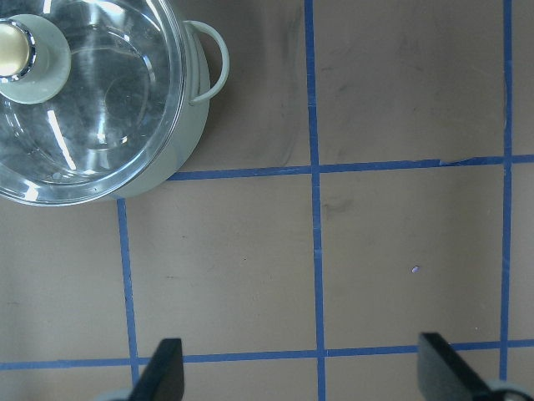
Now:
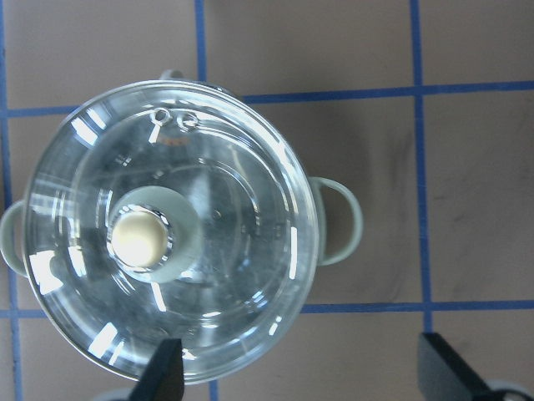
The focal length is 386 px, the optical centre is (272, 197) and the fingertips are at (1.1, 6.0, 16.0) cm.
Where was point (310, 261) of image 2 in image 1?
[178, 89]
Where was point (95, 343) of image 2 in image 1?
out of view
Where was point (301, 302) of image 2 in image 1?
[174, 131]
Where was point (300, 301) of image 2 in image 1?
[168, 126]
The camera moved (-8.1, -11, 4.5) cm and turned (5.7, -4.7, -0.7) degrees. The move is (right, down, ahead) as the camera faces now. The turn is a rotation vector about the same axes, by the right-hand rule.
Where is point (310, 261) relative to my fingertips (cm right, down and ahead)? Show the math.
Match in image 1: (178, 89)
Lens distortion: small
Corrected for the turn = (178, 89) rotated by (-5.7, 4.7, 0.7) degrees = (214, 130)
Disparity in y = 130 - 261 = -131 px
Pixels from centre = 130 - 197 = -67 px
Depth = (focal length · move down - pixels from centre · move ahead) / disparity = (386 · (-11) - (-67) · 4.5) / (-131) = (-4246 - (-301.5)) / (-131) = -3944.5 / (-131) = 30.1 cm
Right of the camera = (x - centre x) · depth / focal length = (310 - 272) · 30.1 / 386 = 3.0 cm
Down from the camera = (y - centre y) · depth / focal length = (261 - 197) · 30.1 / 386 = 5.0 cm
Offset = (right, down, depth) - fingertips = (3.0, 5.0, 30.1) - (1.1, 6.0, 16.0) = (1.9, -1.0, 14.1) cm
Between the fingers? no
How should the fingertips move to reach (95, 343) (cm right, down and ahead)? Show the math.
Match in image 1: out of view, so can't triangulate
Estimated depth ≈ 32.4 cm
Right of the camera = (x - centre x) · depth / focal length = (95 - 272) · 32.4 / 386 = -14.9 cm
Down from the camera = (y - centre y) · depth / focal length = (343 - 197) · 32.4 / 386 = 12.3 cm
Offset = (right, down, depth) - fingertips = (-14.9, 12.3, 32.4) - (1.1, 6.0, 16.0) = (-16.0, 6.3, 16.4) cm
Between the fingers? no
